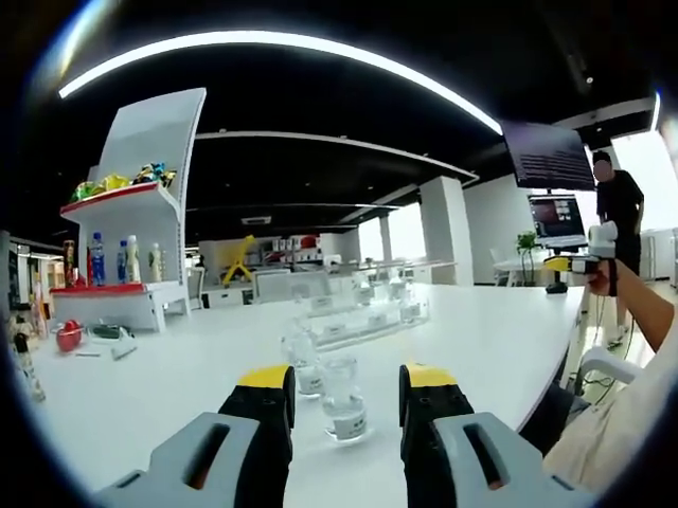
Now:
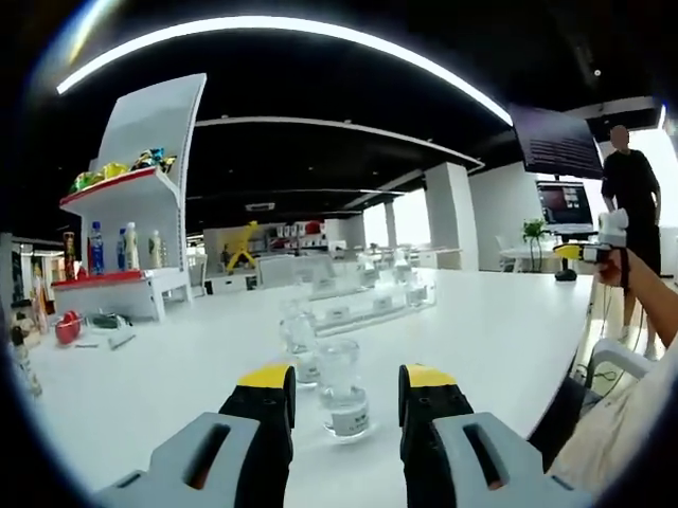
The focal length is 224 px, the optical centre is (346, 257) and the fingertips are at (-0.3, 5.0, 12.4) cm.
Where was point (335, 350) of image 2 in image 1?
[336, 365]
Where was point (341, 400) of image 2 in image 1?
[341, 408]
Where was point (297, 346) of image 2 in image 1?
[299, 362]
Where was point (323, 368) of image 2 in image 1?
[324, 380]
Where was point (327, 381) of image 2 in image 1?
[328, 391]
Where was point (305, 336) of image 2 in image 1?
[307, 352]
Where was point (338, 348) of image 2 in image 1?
[339, 363]
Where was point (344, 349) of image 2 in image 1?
[344, 364]
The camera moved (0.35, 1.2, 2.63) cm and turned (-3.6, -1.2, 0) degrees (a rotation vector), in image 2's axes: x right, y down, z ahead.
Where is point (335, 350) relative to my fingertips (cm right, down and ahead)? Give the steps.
Match in image 1: (336, 365)
Lens distortion: small
With the camera's turn undone = (336, 365) rotated by (3.6, 1.2, 0) degrees = (341, 348)
Disparity in x = 341 - 335 = 6 px, too small to triangulate
Estimated depth ≈ 16.1 cm
Right of the camera ≈ -0.9 cm
Down from the camera ≈ 7.1 cm
Offset = (right, down, depth) - fingertips = (-0.9, 7.1, 16.1) - (-0.3, 5.0, 12.4) = (-0.6, 2.1, 3.7) cm
Would the fingertips close on that exact spot? no
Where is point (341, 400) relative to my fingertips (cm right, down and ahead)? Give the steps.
Match in image 1: (341, 408)
Lens distortion: too large to triangulate
Estimated depth ≈ 15.5 cm
Right of the camera ≈ -0.4 cm
Down from the camera ≈ 11.6 cm
Offset = (right, down, depth) - fingertips = (-0.4, 11.6, 15.5) - (-0.3, 5.0, 12.4) = (-0.1, 6.6, 3.1) cm
Would the fingertips close on that exact spot? no
